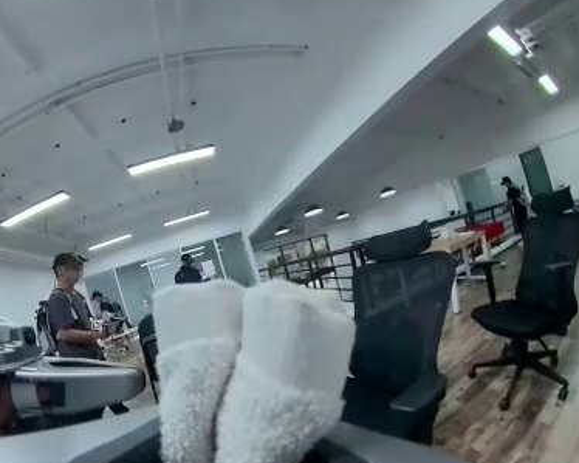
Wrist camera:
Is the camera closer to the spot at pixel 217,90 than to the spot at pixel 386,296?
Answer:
No
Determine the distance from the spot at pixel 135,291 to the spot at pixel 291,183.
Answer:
14.9 feet
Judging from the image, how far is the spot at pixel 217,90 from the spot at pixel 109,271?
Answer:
16.3 feet
